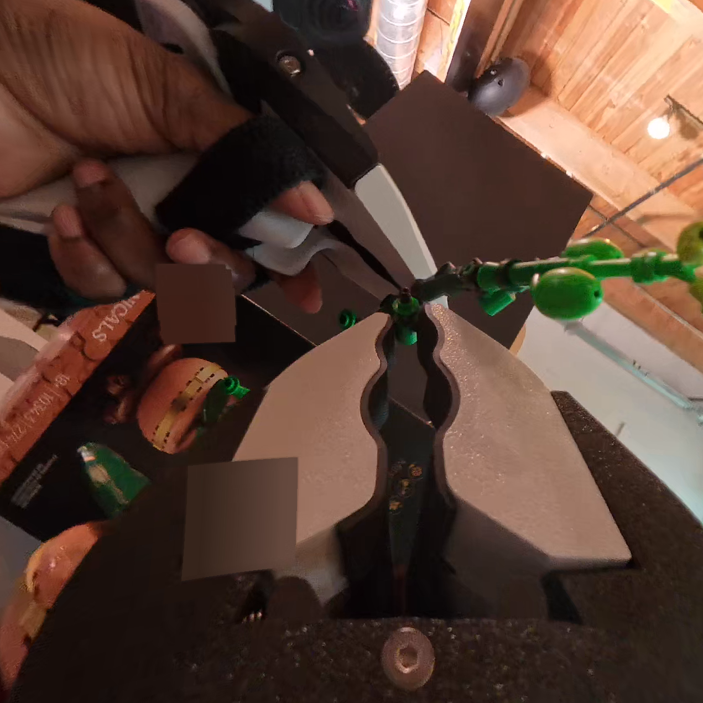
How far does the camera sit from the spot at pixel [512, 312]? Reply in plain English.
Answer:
Close to 473 millimeters.
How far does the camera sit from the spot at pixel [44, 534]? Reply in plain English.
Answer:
Close to 297 millimeters.
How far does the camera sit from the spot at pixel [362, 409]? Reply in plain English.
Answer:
Close to 90 millimeters.
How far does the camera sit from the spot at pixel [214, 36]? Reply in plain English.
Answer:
Close to 142 millimeters.
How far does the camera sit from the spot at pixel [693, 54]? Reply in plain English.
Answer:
Close to 2200 millimeters.
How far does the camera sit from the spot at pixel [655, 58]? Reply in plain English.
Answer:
Close to 2359 millimeters.
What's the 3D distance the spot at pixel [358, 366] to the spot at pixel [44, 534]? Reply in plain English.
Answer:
About 288 millimeters apart.
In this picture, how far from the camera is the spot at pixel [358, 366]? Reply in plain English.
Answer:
About 102 millimeters.
